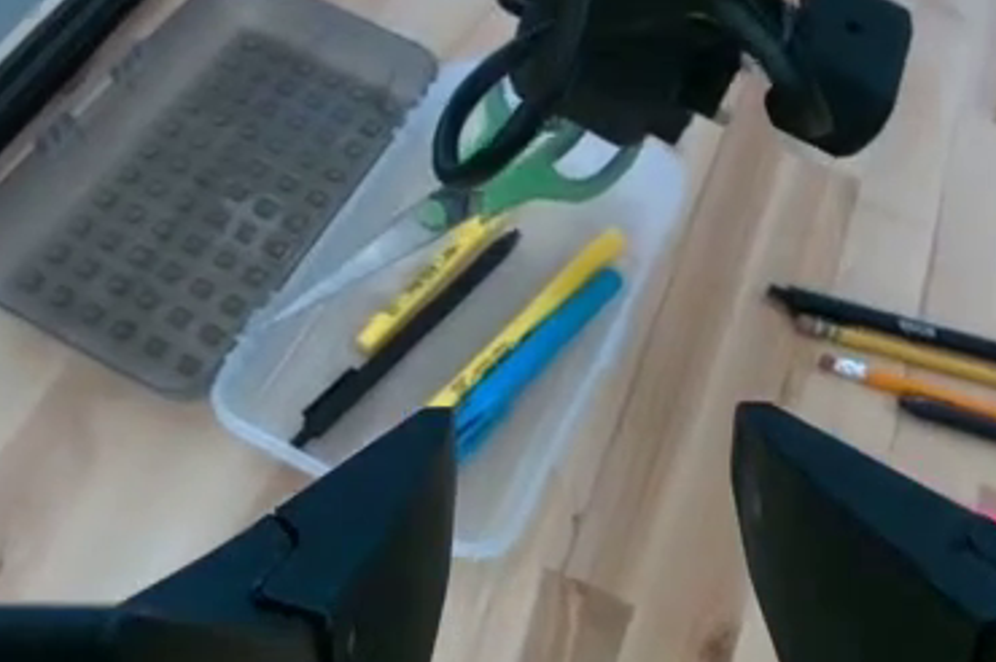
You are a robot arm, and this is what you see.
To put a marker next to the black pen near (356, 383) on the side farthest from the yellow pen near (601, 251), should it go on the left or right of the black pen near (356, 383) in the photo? left
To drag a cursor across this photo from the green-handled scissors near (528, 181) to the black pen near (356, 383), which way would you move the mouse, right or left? left
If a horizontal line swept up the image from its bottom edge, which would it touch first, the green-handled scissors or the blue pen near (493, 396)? the blue pen
